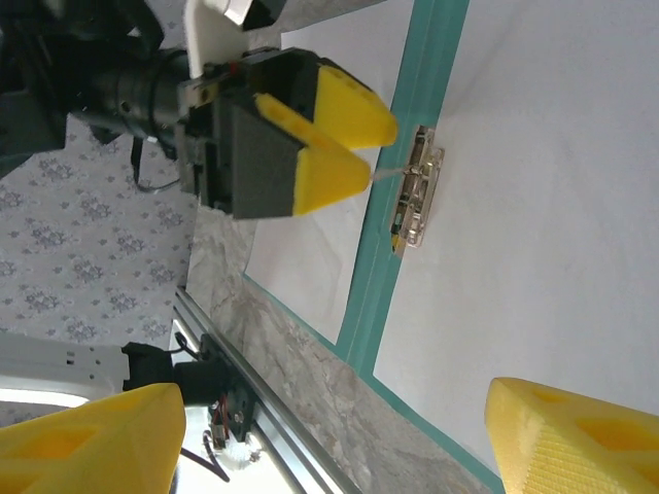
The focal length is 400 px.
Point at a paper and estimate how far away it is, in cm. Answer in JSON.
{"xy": [303, 256], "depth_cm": 42.2}
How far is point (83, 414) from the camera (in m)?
0.075
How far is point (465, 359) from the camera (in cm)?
25.1
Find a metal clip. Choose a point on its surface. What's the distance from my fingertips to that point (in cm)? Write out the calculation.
Where the fingertips would meet: pixel (335, 399), depth: about 9.3 cm
Metal clip: pixel (415, 195), depth: about 29.4 cm
Forward = object depth - fingertip depth = 29.4 - 9.3 = 20.1 cm
Right of the fingertips: about 6.1 cm
Down from the fingertips: about -7.4 cm
Straight-line distance = sqrt(forward^2 + right^2 + down^2) = sqrt(20.1^2 + 6.1^2 + (-7.4)^2) = 22.3 cm
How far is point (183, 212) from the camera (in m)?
0.795
